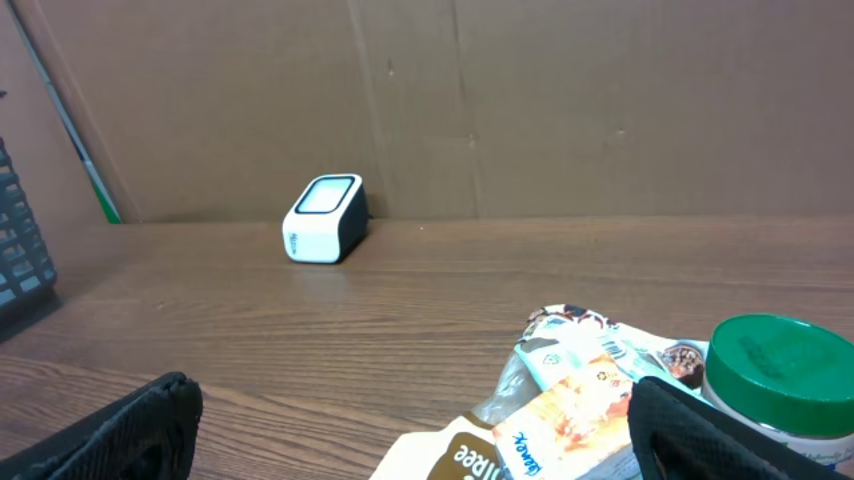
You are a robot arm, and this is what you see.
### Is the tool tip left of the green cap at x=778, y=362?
yes

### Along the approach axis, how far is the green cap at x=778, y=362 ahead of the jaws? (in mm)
102 mm

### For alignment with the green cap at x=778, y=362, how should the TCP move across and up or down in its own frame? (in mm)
right by 180 mm, then down by 77 mm

